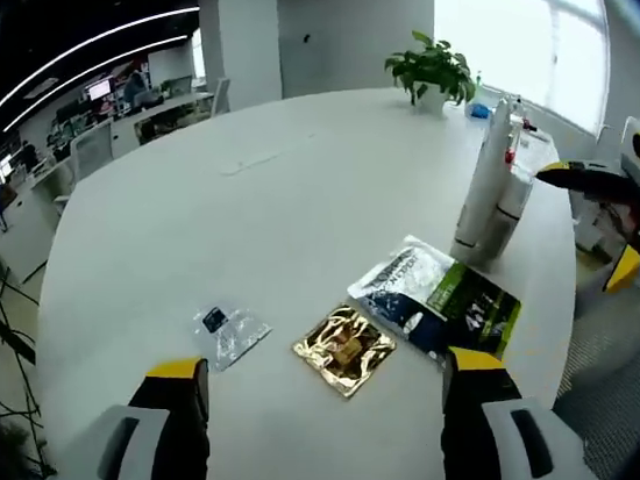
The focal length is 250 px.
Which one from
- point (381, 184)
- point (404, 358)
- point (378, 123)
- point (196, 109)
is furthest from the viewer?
point (196, 109)

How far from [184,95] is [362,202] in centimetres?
297.9

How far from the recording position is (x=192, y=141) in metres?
0.606

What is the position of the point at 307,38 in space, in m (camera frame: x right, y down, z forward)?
(-0.172, -2.752, 2.543)

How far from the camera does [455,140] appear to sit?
57.8 centimetres

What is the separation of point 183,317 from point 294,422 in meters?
0.144

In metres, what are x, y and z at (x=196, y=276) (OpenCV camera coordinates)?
(-0.137, 0.040, 0.247)

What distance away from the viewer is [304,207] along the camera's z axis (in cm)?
33.2

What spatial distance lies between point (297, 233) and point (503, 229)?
0.753 feet

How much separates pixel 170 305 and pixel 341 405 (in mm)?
191

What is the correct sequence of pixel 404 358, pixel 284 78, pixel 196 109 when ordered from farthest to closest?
1. pixel 284 78
2. pixel 196 109
3. pixel 404 358

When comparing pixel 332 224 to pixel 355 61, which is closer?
pixel 332 224

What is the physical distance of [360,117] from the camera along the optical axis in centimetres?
68.4

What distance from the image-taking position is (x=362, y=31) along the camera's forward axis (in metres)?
2.034

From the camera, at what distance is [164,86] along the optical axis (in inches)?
100.89

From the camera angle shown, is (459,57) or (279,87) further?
(279,87)

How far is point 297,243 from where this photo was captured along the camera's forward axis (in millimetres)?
280

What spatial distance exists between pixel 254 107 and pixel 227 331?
93.4cm

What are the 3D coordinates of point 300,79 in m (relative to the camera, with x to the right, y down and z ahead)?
(-0.283, -2.338, 3.044)

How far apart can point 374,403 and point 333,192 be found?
28.4 centimetres

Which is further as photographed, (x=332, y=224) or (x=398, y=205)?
(x=398, y=205)

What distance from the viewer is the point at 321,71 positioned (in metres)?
2.736

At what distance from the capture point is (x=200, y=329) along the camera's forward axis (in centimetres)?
19.9
